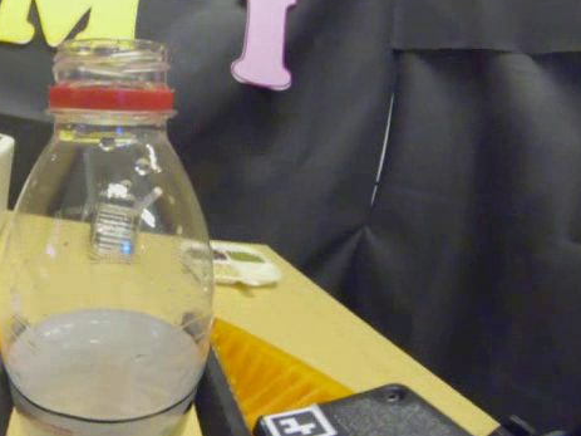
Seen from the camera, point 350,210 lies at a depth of 1144 mm.
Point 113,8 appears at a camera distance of 687 mm.
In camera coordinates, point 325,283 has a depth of 1179 mm.
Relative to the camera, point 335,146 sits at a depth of 1059 mm.
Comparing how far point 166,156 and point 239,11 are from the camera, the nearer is point 166,156.
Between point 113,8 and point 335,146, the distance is 657 mm.
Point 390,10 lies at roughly 1094 mm from the camera.
